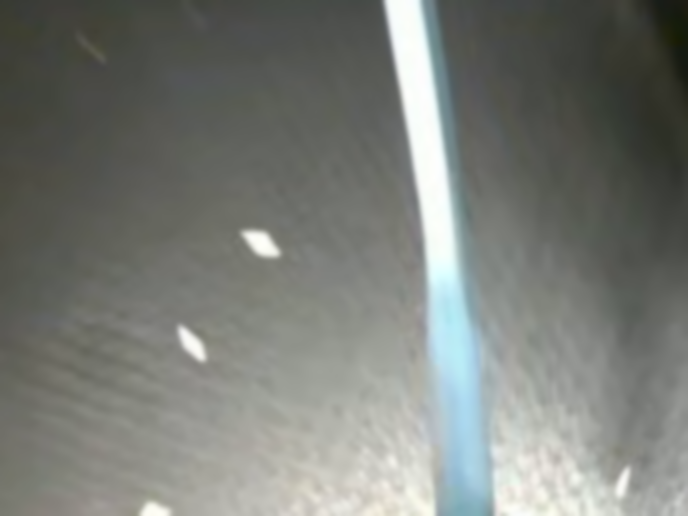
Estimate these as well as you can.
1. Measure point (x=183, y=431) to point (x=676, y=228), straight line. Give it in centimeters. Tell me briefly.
Just about 13.8 centimeters.
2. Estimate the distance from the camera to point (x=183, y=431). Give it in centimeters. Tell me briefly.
The depth is 22.7 centimeters.
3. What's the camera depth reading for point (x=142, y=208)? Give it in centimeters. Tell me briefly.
Estimated at 23.0 centimeters.
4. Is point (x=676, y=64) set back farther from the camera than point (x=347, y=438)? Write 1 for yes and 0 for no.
0
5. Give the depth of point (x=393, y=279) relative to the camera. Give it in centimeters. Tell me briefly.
Close to 20.6 centimeters.
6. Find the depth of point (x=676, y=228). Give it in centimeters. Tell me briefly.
Estimated at 18.2 centimeters.
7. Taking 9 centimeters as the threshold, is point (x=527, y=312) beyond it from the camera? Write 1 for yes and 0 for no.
1
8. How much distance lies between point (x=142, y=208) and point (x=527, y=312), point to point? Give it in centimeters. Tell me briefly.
roughly 10.7 centimeters
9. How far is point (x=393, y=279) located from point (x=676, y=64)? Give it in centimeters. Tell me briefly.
Straight line: 8.5 centimeters.
